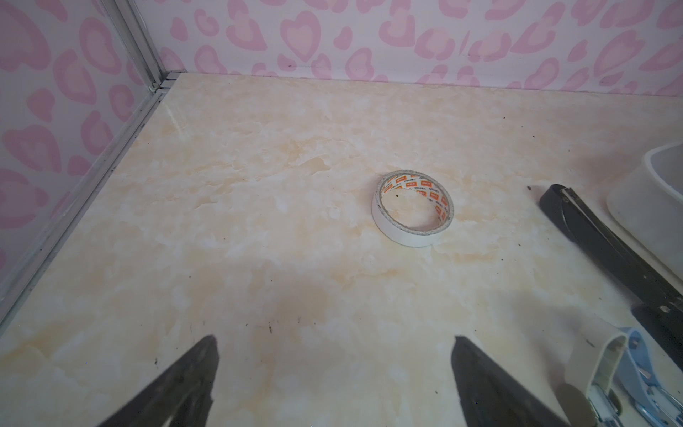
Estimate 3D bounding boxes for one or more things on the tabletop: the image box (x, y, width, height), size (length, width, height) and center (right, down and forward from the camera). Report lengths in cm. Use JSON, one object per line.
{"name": "white tape roll", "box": [371, 170, 82, 77], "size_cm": [9.7, 9.1, 2.1], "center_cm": [8.2, -0.5, 29.1]}

